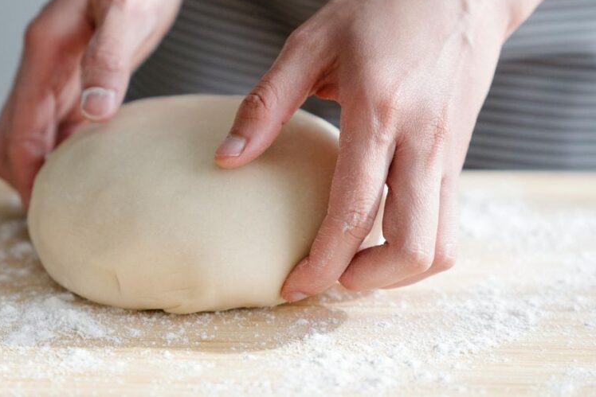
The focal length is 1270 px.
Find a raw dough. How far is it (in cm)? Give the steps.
Position in the image: (181, 208)
Edges: (29, 223), (379, 218)
Size in the image = sqrt((379 - 29)**2 + (223 - 218)**2) = 350 px
Actual size ~ 18.0 cm
Distance = focal length * actual size / size in the image = 1270 * 18.0 / 350 = 65.3 cm
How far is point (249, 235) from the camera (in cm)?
63.6
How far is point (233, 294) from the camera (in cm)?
63.3
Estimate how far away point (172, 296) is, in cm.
63.8
